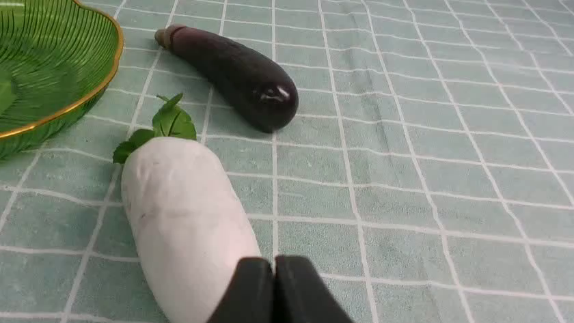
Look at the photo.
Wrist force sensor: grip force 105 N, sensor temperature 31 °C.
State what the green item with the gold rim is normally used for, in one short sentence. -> It is normally used for holding or serving food.
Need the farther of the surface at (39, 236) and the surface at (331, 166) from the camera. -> The surface at (331, 166).
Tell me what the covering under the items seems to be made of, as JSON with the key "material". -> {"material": "fabric"}
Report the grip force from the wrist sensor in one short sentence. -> The grip force is 105 N.
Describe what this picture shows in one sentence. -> A dark purple eggplant, a white radish-like vegetable with green leaves and part of a green dish with a gold rim sit on a grey-green cloth with white lines, with a black gripper at the bottom edge.
